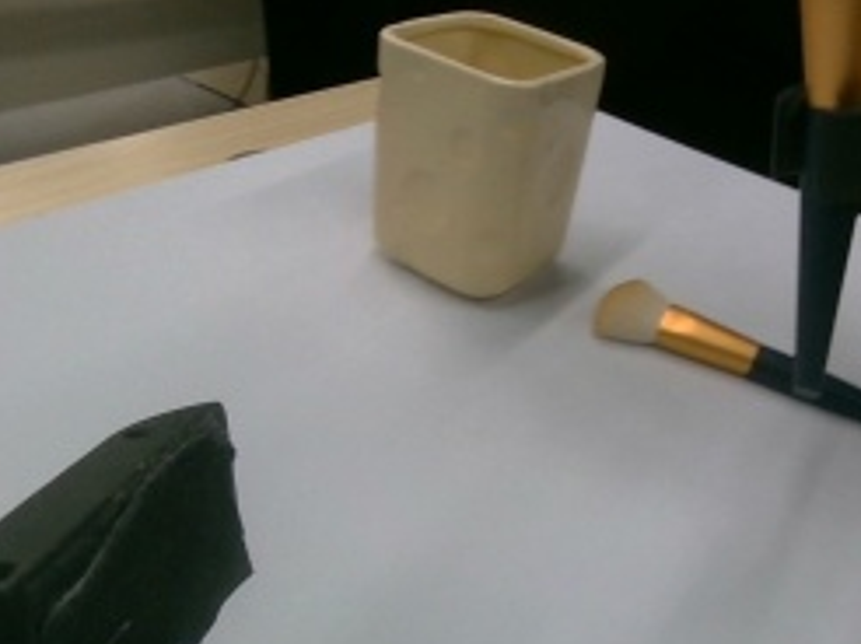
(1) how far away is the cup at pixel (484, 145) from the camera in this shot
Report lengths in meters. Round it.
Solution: 0.31 m
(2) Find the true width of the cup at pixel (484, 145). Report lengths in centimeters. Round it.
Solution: 10 cm
